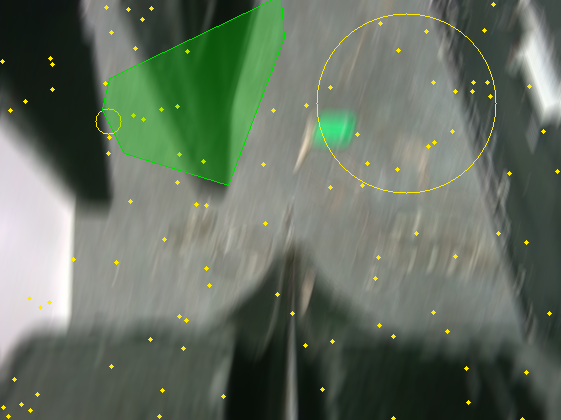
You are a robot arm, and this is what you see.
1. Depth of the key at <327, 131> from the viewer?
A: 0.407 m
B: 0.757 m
A
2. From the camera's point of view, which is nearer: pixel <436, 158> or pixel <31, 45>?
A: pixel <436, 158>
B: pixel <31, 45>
B
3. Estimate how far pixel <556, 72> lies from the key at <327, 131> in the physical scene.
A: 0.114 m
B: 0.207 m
B
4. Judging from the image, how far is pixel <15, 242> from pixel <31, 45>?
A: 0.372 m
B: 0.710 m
B
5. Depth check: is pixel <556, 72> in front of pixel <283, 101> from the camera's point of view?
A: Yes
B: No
A
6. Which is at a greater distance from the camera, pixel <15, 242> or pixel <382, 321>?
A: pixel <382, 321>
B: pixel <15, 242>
B
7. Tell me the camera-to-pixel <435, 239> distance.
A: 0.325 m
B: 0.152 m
A
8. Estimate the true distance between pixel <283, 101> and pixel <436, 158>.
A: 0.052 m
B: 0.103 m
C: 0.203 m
C
